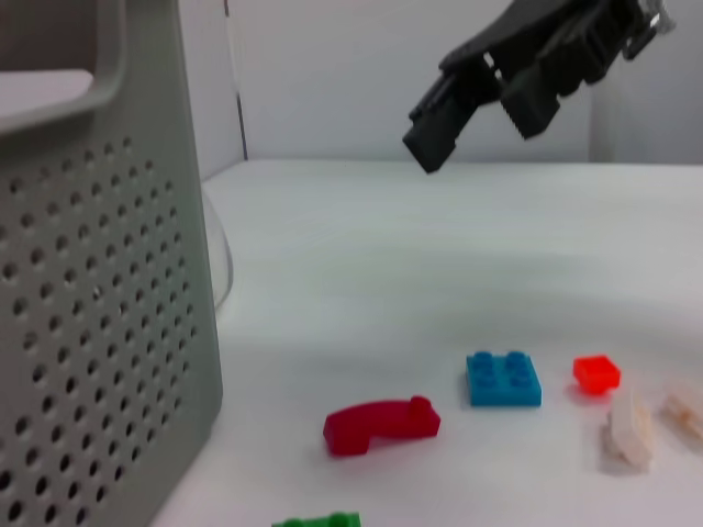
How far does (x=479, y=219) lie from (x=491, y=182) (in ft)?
0.373

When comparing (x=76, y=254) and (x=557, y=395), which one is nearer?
(x=76, y=254)

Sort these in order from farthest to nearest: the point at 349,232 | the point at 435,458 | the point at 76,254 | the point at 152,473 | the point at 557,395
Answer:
the point at 349,232
the point at 557,395
the point at 435,458
the point at 152,473
the point at 76,254

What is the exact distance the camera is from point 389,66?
74.8 centimetres

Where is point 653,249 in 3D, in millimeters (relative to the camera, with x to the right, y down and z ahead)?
(216, -13, 474)

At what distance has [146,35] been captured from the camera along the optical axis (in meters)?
0.218

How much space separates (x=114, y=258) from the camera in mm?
215

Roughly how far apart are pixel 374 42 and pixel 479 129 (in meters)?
0.152

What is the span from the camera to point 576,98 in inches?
28.31

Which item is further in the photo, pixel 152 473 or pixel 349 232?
pixel 349 232

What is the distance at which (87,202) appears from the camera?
201 millimetres

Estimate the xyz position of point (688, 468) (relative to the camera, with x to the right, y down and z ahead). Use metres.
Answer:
(0.134, 0.079, 0.264)

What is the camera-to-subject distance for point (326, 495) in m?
0.263

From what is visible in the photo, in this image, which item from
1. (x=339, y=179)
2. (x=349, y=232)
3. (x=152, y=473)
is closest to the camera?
(x=152, y=473)

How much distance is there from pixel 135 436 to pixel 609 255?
357 millimetres

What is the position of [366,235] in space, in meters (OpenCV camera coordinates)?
(0.017, -0.026, 0.538)

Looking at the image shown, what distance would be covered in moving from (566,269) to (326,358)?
0.188m

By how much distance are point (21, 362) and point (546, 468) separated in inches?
7.77

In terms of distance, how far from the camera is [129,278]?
0.223m

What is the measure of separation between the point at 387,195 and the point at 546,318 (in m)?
0.282

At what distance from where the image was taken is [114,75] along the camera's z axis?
0.200m

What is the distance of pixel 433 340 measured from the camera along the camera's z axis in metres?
0.372

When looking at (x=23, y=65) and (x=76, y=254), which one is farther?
(x=23, y=65)
